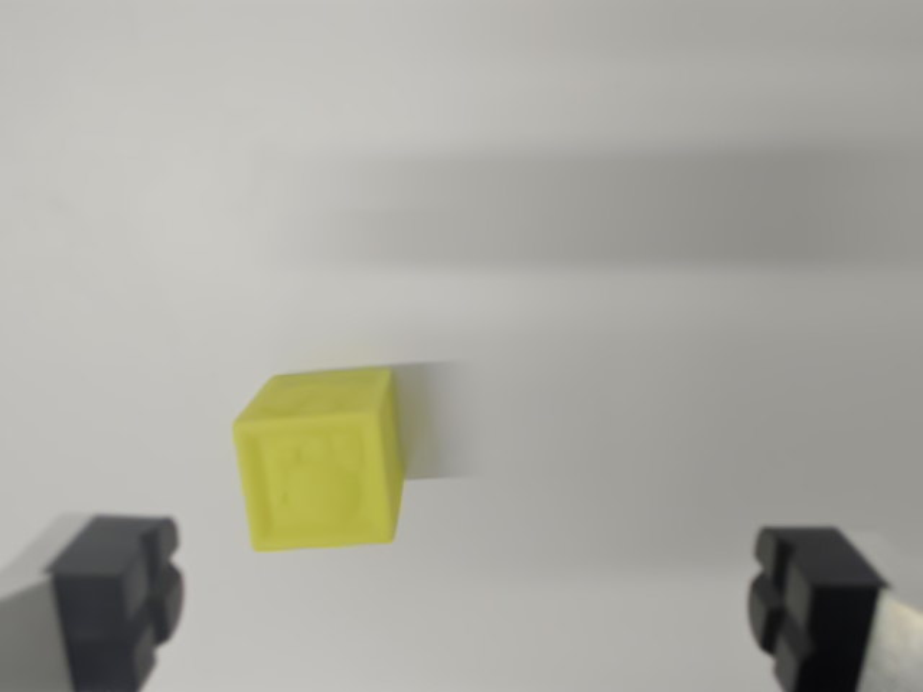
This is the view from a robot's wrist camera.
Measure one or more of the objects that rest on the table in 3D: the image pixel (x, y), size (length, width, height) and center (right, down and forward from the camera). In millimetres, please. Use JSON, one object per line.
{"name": "yellow cube block", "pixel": [320, 464], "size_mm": [57, 57, 50], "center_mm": [-54, 43, 301]}

